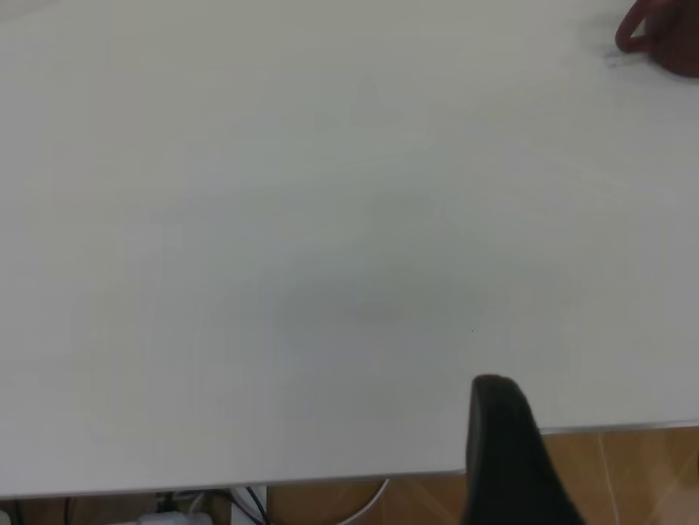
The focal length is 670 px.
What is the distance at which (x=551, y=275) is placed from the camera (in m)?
0.507

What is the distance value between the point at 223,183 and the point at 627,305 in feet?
1.076

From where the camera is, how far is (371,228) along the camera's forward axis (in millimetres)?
529

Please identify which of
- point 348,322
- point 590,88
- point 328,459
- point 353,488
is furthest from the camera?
point 353,488

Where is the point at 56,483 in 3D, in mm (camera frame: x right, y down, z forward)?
(-199, 142, 448)

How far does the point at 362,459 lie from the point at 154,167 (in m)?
0.294

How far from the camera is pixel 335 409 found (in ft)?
1.525

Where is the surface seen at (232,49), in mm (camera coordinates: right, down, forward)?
(-114, -202, 615)

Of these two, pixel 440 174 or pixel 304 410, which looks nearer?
pixel 304 410

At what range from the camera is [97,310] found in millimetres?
503

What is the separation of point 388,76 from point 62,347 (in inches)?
13.77

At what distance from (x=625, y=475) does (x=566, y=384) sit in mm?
1022

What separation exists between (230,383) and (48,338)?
14.0cm

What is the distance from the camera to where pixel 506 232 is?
0.525m

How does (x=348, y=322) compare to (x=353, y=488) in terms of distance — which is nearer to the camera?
(x=348, y=322)

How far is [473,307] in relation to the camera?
0.496 meters

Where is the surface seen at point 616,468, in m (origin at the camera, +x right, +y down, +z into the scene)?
(0.522, 0.399, 1.359)

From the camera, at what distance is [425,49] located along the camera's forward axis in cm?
61.0

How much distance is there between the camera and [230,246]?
20.65 inches

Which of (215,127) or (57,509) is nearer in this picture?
(215,127)

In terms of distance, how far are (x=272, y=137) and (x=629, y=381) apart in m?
0.339

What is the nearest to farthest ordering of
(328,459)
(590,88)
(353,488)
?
(328,459)
(590,88)
(353,488)

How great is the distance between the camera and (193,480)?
0.447 metres
